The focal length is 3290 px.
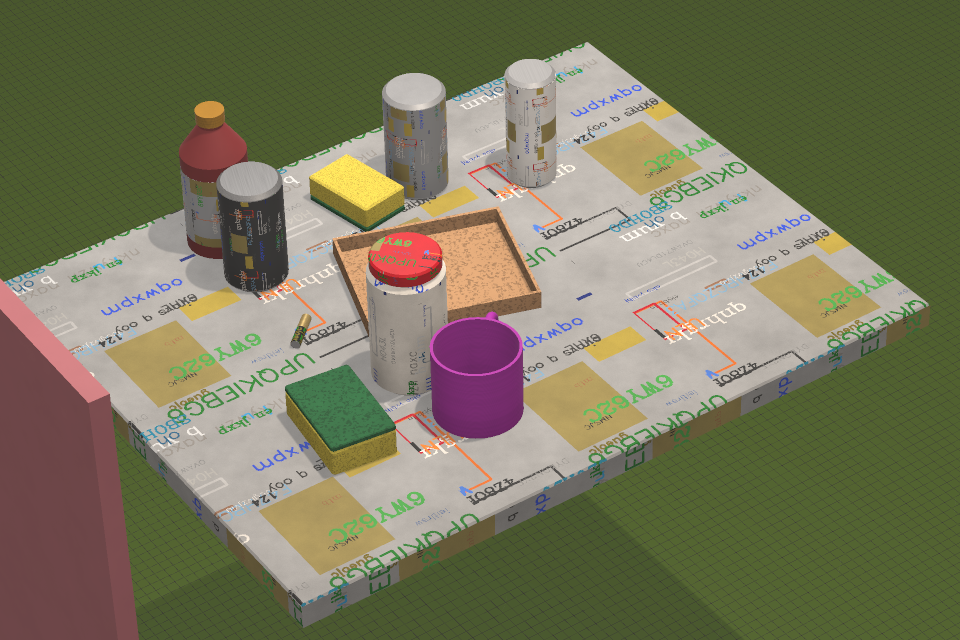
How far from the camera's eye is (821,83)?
195.60 inches

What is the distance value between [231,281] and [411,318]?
0.902 feet

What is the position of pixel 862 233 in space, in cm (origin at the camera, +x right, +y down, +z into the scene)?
(54.3, -12.3, 467.7)

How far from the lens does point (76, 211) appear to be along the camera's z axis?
475.5cm

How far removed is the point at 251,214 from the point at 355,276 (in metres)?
0.142

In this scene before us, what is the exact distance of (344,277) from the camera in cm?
335.6

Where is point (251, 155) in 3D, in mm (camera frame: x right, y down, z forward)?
(-337, -242, 4854)

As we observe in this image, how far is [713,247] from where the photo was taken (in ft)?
11.121

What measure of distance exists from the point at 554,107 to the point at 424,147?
0.465ft

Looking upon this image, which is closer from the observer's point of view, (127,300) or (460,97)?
(127,300)

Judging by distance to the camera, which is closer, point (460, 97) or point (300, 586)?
point (300, 586)

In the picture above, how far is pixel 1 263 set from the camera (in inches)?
183.59

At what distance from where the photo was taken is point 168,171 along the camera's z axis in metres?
4.827

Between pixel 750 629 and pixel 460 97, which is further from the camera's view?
pixel 750 629

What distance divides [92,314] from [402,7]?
6.269 feet

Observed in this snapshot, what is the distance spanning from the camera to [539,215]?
343.8 centimetres

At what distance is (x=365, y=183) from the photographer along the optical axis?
11.272 ft
